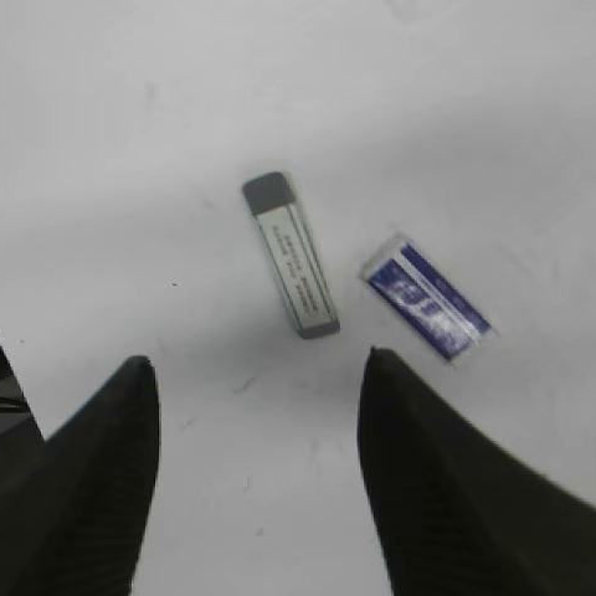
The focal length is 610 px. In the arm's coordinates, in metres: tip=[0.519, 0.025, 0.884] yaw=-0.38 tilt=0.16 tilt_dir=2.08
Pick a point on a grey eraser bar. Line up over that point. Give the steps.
Grey eraser bar: at (291, 255)
Going straight down, the gripper lands at: (290, 258)
Offset right in the image ≈ 0.000 m
Offset up in the image ≈ 0.001 m
Image right, in the arm's axes = (cos(yaw), sin(yaw)) = (cos(-0.38), sin(-0.38)) = (0.929, -0.371)
Image up, in the arm's axes = (-sin(yaw), cos(yaw)) = (0.371, 0.929)
Move = offset right × image right + offset up × image up = 0.000 × (0.929, -0.371) + 0.001 × (0.371, 0.929) = (0.000, 0.001) m
Goal = tip + move = (0.519, 0.025) + (0.000, 0.001) = (0.519, 0.026) m
Length of the move = √(0.000² + 0.001²) = 0.001 m
Lined up to begin with (within 0.02 m)? 0.001 < 0.02, so yes
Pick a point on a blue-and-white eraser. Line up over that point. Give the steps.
Blue-and-white eraser: at (427, 299)
Going straight down, the gripper lands at: (290, 258)
Offset right in the image ≈ 0.048 m
Offset up in the image ≈ -0.013 m
Image right, in the arm's axes = (cos(yaw), sin(yaw)) = (cos(-0.38), sin(-0.38)) = (0.929, -0.371)
Image up, in the arm's axes = (-sin(yaw), cos(yaw)) = (0.371, 0.929)
Move = offset right × image right + offset up × image up = 0.048 × (0.929, -0.371) + (-0.013) × (0.371, 0.929) = (0.040, -0.030) m
Goal = tip + move = (0.519, 0.025) + (0.040, -0.030) = (0.559, -0.005) m
Length of the move = √(0.040² + (-0.030)²) = 0.050 m
Lined up to begin with (within 0.02 m)? 0.050 ≥ 0.02, so no
